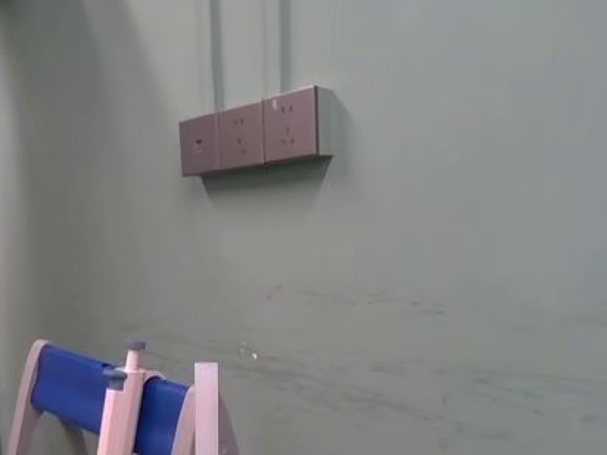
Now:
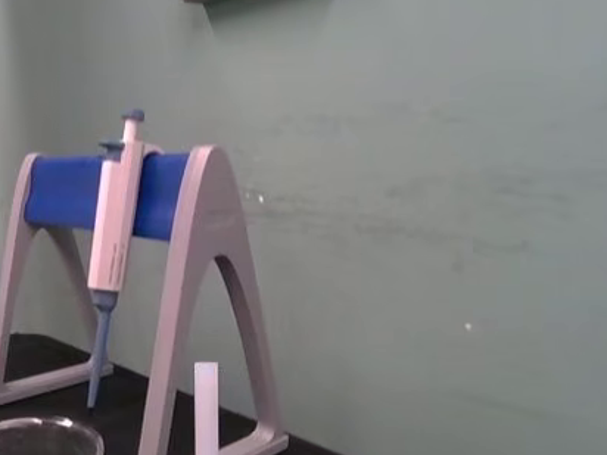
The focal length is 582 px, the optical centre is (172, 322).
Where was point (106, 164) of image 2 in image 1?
[110, 392]
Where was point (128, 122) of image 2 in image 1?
[131, 351]
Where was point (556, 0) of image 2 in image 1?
[515, 224]
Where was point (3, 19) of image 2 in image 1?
[15, 160]
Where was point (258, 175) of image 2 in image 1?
[252, 335]
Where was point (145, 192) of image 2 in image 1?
[145, 413]
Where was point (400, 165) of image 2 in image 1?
[384, 345]
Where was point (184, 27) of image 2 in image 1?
[183, 193]
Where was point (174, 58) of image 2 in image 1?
[173, 219]
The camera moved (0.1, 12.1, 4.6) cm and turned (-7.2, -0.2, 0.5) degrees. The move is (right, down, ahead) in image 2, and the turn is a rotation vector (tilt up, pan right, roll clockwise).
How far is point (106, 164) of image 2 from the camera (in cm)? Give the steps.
In image 1: (110, 392)
Lens distortion: small
With the camera's turn undone = (110, 392) rotated by (7.2, 0.2, -0.5) degrees = (113, 319)
Parallax in y = 319 - 164 = 155 px
Pixels from centre = 319 - 322 = -3 px
Depth = (focal length · move down - pixels from centre · move ahead) / parallax = (582 · 12.1 - (-3) · 4.6) / 155 = (7042.2 - (-13.8)) / 155 = 7056 / 155 = 45.5 cm
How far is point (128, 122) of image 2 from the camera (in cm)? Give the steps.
In image 1: (131, 351)
Lens distortion: small
With the camera's turn undone = (131, 351) rotated by (7.2, 0.2, -0.5) degrees = (133, 278)
Parallax in y = 278 - 122 = 156 px
Pixels from centre = 278 - 322 = -44 px
Depth = (focal length · move down - pixels from centre · move ahead) / parallax = (582 · 12.1 - (-44) · 4.6) / 156 = (7042.2 - (-202.4)) / 156 = 7244.6 / 156 = 46.4 cm
